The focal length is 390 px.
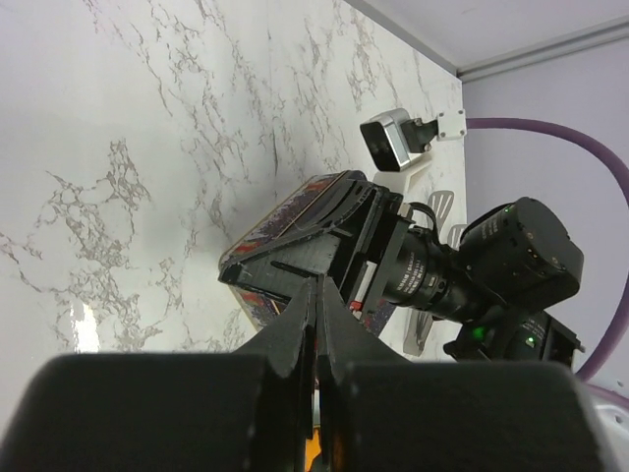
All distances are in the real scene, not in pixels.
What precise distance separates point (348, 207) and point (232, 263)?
87mm

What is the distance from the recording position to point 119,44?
0.281 meters

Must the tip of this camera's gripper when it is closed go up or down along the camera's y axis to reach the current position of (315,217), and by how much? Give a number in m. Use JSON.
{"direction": "up", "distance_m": 0.033}

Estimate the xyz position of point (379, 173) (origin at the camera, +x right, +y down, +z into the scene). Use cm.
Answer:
(4.8, -5.1, 31.1)

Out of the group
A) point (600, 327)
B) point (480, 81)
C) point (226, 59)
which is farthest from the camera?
point (480, 81)

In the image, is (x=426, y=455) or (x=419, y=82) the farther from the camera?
(x=419, y=82)

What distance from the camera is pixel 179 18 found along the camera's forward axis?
31.7 cm

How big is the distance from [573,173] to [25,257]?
31.59 inches

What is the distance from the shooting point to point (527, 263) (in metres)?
0.247

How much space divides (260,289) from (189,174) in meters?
0.126

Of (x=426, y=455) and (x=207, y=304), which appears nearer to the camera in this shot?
(x=426, y=455)

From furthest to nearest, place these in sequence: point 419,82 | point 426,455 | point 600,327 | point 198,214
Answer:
point 600,327 → point 419,82 → point 198,214 → point 426,455

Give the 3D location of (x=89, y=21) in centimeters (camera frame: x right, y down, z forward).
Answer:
(-16.2, -15.1, 26.7)

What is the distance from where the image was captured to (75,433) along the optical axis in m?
0.030

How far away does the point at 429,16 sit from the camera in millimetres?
580

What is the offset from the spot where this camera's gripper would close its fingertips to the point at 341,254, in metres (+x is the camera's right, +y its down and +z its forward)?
(0.017, -0.007, 0.123)

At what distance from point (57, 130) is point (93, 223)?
65 millimetres

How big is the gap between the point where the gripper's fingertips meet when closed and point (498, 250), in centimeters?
16.3

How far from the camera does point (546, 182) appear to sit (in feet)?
2.376

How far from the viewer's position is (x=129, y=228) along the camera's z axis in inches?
11.21

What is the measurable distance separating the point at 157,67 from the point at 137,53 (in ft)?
0.056

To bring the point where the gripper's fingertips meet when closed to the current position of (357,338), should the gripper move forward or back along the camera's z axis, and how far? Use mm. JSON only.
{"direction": "back", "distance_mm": 63}

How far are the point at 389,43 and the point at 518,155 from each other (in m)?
0.364

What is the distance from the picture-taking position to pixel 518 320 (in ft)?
0.917

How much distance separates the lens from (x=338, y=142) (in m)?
0.472

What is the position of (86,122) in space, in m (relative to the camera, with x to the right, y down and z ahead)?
(-0.162, -0.079, 0.264)

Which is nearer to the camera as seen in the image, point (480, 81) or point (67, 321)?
point (67, 321)
